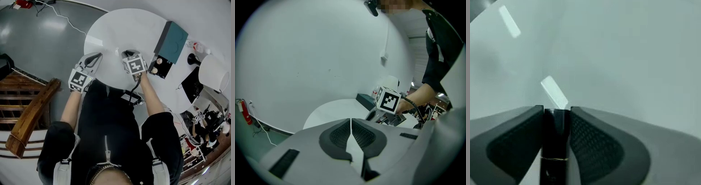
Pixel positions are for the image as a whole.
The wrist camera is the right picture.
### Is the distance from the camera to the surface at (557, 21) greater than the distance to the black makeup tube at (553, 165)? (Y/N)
Y.

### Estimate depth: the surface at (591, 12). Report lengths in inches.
Approx. 6.0 inches.

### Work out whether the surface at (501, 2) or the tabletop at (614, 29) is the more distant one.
The surface at (501, 2).

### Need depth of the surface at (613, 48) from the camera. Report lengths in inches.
Approx. 5.5 inches.

